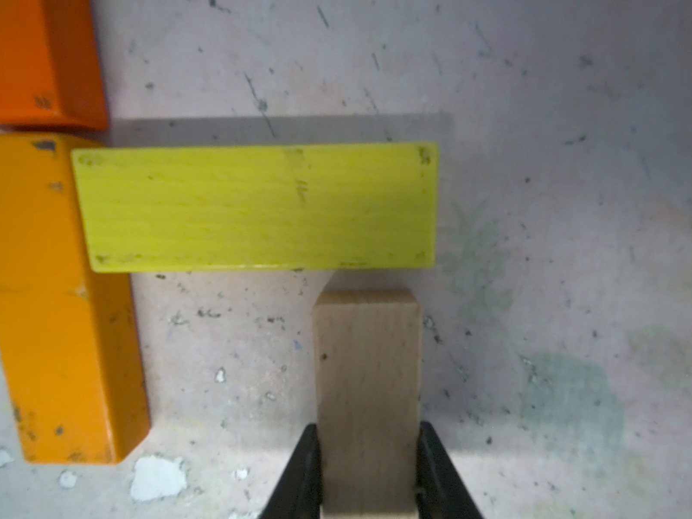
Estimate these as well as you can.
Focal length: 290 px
**Is the surface at (380, 408) less than 10 centimeters from the camera?
A. No
B. Yes**
B

**depth of the surface at (472, 103)
A. 40.8 centimeters
B. 7.9 centimeters
C. 23.7 centimeters
D. 13.7 centimeters**
B

**Can you estimate how far the surface at (472, 103) is from the surface at (527, 216)?
A. 6.0 centimeters
B. 3.4 centimeters**
B

**Please tell me the depth of the surface at (485, 383) as seen from the camera.
A. 39.5 centimeters
B. 19.0 centimeters
C. 9.2 centimeters**
C

**In this picture, how far from the camera is the surface at (404, 171)?
A. 3.9 centimeters
B. 7.1 centimeters
C. 23.9 centimeters
D. 13.0 centimeters**
B

**dist the surface at (380, 408) to the surface at (485, 383)?
A. 7.3 centimeters
B. 3.9 centimeters**
B

